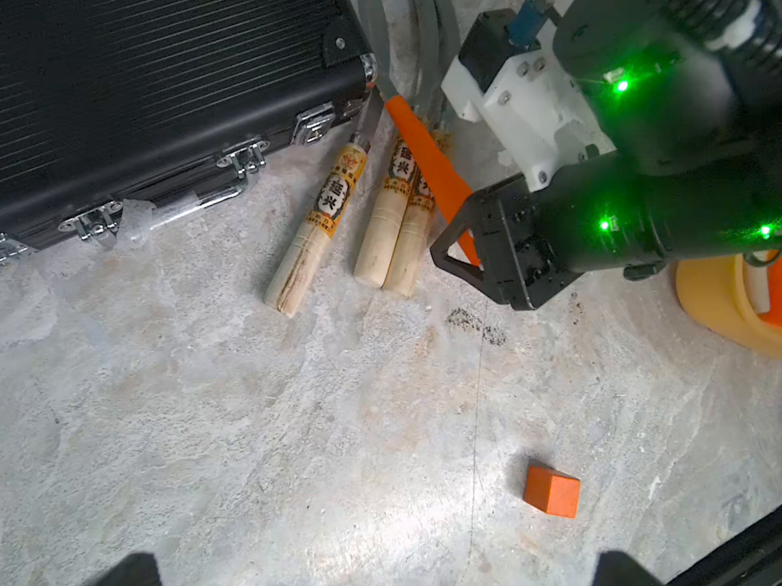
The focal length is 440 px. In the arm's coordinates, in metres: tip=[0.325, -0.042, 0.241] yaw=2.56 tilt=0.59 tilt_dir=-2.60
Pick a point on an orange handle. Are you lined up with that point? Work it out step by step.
Orange handle: pixel (450, 190)
Where the gripper would land: (285, 410)
Error right in the picture ≈ 0.111 m
Error up in the picture ≈ 0.146 m
Picture right, in the arm's axes = (cos(yaw), sin(yaw)) = (cos(2.56), sin(2.56)) = (-0.836, 0.549)
Picture up, in the arm's axes = (-sin(yaw), cos(yaw)) = (-0.549, -0.836)
Move = error right × picture right + error up × picture up = 0.111 × (-0.836, 0.549) + 0.146 × (-0.549, -0.836) = (-0.173, -0.061) m
Goal = tip + move = (0.325, -0.042) + (-0.173, -0.061) = (0.152, -0.103) m
Length of the move = √((-0.173)² + (-0.061)²) = 0.183 m
Lined up (within 0.02 m)? 0.183 ≥ 0.02, so no
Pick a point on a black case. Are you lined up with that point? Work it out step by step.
Black case: pixel (4, 73)
Where the gripper would land: (285, 410)
Error right in the picture ≈ -0.148 m
Error up in the picture ≈ 0.176 m
Picture right, in the arm's axes = (cos(yaw), sin(yaw)) = (cos(2.56), sin(2.56)) = (-0.836, 0.549)
Picture up, in the arm's axes = (-sin(yaw), cos(yaw)) = (-0.549, -0.836)
Move = error right × picture right + error up × picture up = -0.148 × (-0.836, 0.549) + 0.176 × (-0.549, -0.836) = (0.027, -0.228) m
Goal = tip + move = (0.325, -0.042) + (0.027, -0.228) = (0.352, -0.270) m
Length of the move = √(0.027² + (-0.228)²) = 0.230 m
Lined up (within 0.02 m)? 0.230 ≥ 0.02, so no
